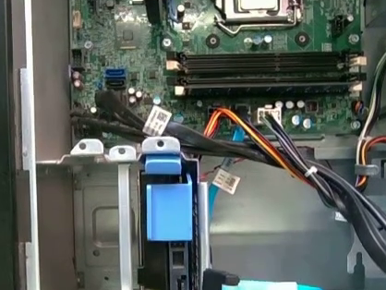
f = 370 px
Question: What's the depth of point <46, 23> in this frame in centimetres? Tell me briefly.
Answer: About 24.0 cm.

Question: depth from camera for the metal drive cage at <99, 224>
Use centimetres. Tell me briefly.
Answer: Estimated at 31.3 cm.

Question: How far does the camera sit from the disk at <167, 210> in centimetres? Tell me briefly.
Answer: 16.6 cm or so.

